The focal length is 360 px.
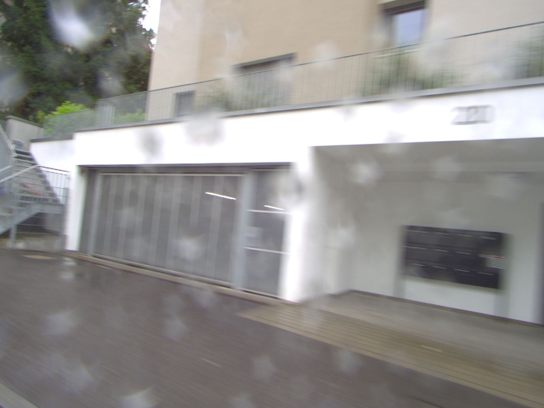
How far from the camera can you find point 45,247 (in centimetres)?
914

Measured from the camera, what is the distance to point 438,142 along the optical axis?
17.1 feet

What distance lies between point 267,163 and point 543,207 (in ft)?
16.3

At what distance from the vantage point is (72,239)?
964 centimetres

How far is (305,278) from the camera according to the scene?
621cm

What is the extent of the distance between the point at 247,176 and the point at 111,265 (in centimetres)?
405

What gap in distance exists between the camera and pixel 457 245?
7090mm

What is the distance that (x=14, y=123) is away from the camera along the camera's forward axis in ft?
41.8

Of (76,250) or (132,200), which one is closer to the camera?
(132,200)

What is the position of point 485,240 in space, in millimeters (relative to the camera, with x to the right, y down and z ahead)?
(3914, 653, 6862)

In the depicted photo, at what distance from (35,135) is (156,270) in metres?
9.17

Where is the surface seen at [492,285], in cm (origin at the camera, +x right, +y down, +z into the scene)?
(399, 143, 675)

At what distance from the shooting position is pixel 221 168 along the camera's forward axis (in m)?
7.45

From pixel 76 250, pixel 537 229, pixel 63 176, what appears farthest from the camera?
pixel 63 176

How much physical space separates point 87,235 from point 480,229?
371 inches

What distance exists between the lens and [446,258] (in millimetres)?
7162

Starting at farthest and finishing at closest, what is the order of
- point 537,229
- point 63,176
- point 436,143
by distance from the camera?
point 63,176
point 537,229
point 436,143

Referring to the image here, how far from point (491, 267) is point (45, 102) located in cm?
1649

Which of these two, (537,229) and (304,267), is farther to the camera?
(537,229)

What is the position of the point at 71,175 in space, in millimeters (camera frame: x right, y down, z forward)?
(-5534, -754, 9732)

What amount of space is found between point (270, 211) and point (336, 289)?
2.09 m

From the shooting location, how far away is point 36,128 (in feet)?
44.0
